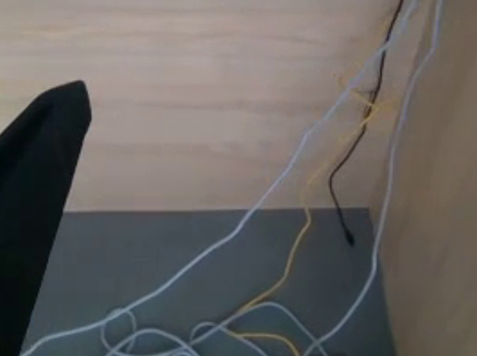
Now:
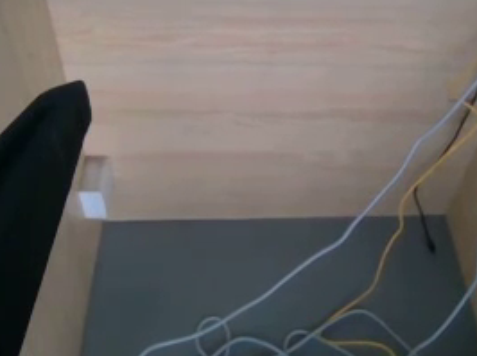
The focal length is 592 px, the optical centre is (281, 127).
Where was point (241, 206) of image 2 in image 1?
[157, 198]
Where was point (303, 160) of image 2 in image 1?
[212, 151]
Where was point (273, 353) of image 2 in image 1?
[176, 345]
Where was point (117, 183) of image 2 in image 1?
hidden
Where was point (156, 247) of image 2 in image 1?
[74, 238]
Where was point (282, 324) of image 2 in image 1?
[186, 316]
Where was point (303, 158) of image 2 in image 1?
[212, 149]
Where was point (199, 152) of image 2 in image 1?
[105, 143]
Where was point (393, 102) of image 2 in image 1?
[294, 94]
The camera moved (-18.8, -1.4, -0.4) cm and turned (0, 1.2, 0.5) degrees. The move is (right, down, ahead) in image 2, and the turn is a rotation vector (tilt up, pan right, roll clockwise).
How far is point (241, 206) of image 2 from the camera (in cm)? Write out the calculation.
In image 1: (157, 198)
Lens distortion: small
Without the rotation = (157, 198) rotated by (0, -1.2, -0.5) degrees = (145, 199)
Parallax in x = 145 − 241 = -96 px
Pixels from centre = 145 − 281 = -136 px
Depth = (focal length × move right − pixels from centre × move ahead) / parallax = (592 × (-18.8) − (-136) × (-0.4)) / (-96) = (-11129.6 − 54.4) / (-96) = -11184 / (-96) = 116.5 cm
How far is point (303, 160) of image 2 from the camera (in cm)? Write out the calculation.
In image 1: (212, 151)
Lens distortion: small
Without the rotation = (212, 151) rotated by (0, -1.2, -0.5) degrees = (200, 152)
Parallax in x = 200 − 303 = -103 px
Pixels from centre = 200 − 281 = -81 px
Depth = (focal length × move right − pixels from centre × move ahead) / parallax = (592 × (-18.8) − (-81) × (-0.4)) / (-103) = (-11129.6 − 32.4) / (-103) = -11162 / (-103) = 108.4 cm
